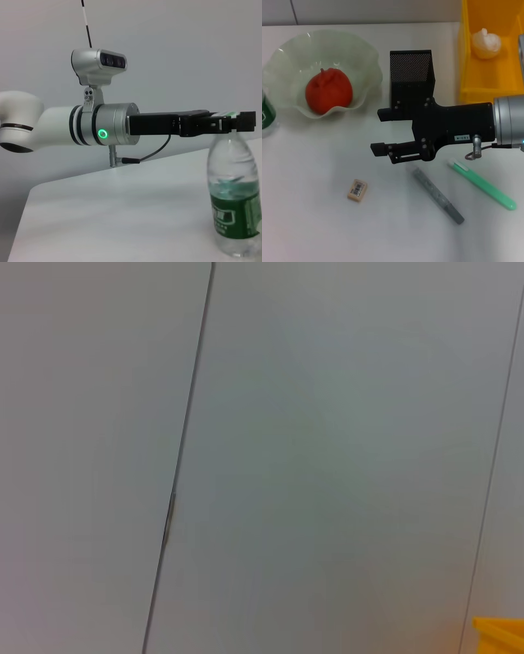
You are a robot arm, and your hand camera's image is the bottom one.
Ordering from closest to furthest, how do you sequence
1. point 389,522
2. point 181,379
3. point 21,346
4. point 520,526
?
point 21,346, point 181,379, point 389,522, point 520,526

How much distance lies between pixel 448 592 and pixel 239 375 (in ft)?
1.195

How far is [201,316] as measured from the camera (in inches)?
16.87

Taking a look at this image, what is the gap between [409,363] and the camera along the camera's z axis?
0.536 m

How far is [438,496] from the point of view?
565mm

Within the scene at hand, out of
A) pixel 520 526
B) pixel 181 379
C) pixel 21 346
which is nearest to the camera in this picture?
pixel 21 346

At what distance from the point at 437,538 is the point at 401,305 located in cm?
26.2

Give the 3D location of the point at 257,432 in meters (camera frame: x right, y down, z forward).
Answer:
(0.001, -0.026, 0.456)

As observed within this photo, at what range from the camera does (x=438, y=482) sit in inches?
22.19

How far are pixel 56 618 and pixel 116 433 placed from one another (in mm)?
152

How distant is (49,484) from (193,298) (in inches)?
7.58

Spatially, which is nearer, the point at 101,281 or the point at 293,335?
the point at 101,281

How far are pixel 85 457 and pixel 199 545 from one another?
123 millimetres

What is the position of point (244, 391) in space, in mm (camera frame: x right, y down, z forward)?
(-11, -62, 448)

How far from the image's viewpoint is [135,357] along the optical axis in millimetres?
406

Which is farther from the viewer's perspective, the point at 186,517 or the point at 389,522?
the point at 389,522

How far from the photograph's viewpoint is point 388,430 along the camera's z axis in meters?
0.526

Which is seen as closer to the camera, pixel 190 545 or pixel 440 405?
pixel 190 545

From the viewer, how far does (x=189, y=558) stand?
0.436 metres

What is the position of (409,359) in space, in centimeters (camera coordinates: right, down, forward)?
(16.3, -10.8, 53.6)

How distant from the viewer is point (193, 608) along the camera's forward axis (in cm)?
44.1

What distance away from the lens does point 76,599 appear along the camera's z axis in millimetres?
400

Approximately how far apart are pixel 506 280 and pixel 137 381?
0.466m
